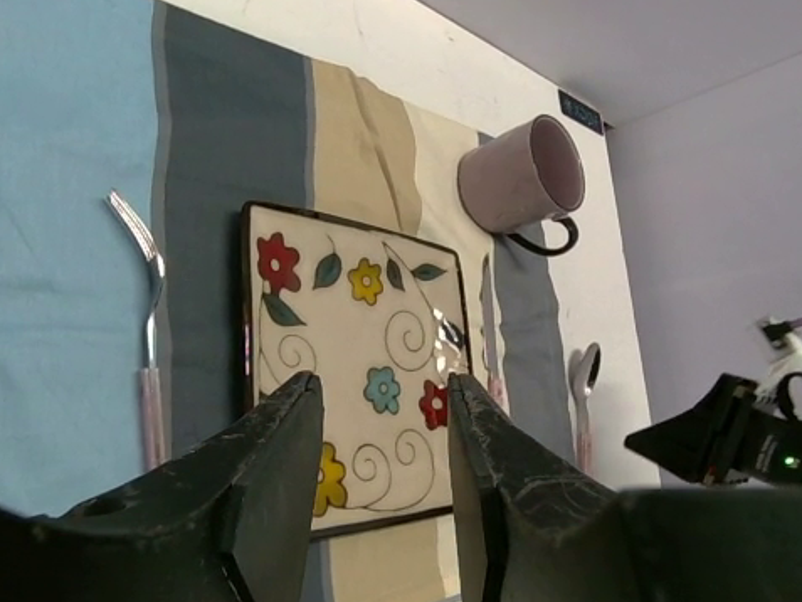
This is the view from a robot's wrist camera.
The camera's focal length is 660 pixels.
Straight-line range from the fingertips to the pink ceramic mug at pixel (523, 177): 17.6 in.
